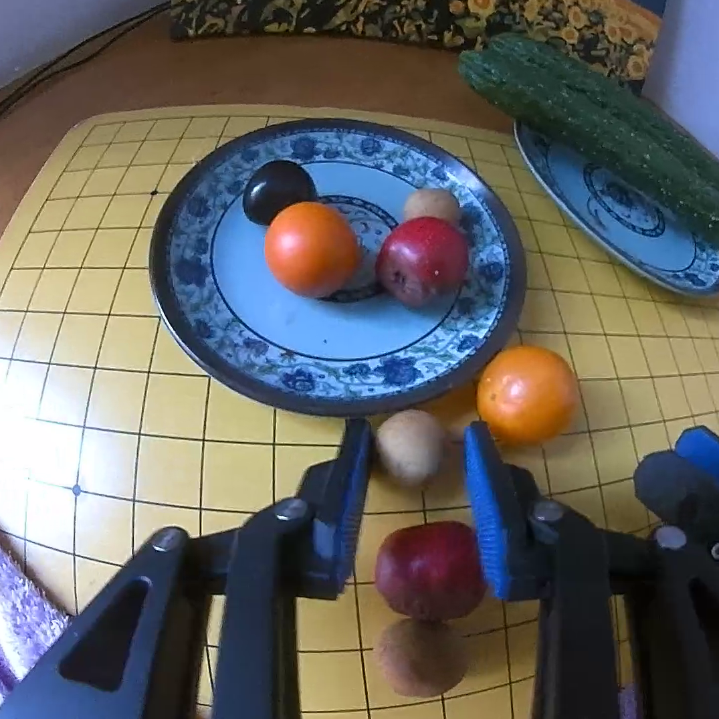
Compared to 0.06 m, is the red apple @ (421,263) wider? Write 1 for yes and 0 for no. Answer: 0
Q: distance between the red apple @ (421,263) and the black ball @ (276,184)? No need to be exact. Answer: 0.06 m
